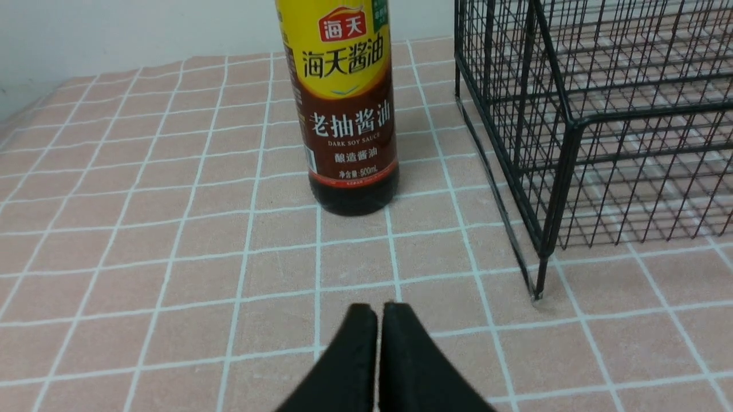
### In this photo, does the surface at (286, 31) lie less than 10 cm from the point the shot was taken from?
nope

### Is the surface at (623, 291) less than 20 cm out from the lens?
nope

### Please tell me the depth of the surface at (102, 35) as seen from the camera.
Its depth is about 58.1 cm.

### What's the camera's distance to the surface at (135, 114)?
53.2 cm.

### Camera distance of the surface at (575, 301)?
That's 31.0 cm.

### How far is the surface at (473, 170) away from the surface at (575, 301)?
roughly 14.3 cm

